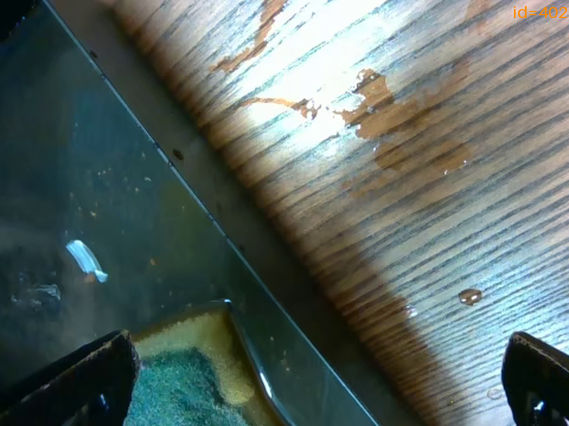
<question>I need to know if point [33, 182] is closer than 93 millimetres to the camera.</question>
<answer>no</answer>
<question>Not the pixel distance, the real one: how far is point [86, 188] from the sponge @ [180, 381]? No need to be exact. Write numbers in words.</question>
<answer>eighty-six millimetres</answer>
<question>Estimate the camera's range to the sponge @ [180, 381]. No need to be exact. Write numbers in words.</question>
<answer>one hundred fifty-nine millimetres</answer>
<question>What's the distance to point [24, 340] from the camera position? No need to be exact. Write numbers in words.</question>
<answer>one hundred ninety-two millimetres</answer>
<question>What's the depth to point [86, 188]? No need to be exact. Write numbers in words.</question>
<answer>one hundred fifty-nine millimetres</answer>
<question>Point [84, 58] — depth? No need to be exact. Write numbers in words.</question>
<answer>one hundred forty-two millimetres</answer>
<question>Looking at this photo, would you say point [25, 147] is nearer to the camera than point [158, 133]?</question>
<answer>no</answer>
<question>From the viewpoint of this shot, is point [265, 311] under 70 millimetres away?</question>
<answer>no</answer>
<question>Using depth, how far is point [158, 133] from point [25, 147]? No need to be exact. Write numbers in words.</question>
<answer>eighty-six millimetres</answer>
